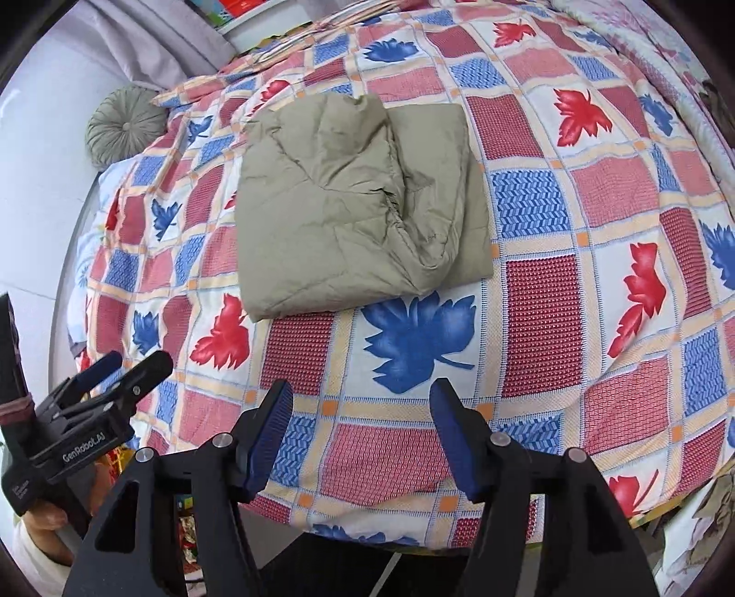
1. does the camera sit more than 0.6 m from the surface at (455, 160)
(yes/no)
No.
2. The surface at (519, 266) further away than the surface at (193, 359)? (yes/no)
No.
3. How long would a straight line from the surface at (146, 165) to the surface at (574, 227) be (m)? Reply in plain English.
A string stretched from the surface at (146, 165) to the surface at (574, 227) would measure 0.959 m.
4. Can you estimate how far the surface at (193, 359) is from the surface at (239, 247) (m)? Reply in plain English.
From the surface at (239, 247) to the surface at (193, 359) it is 0.233 m.
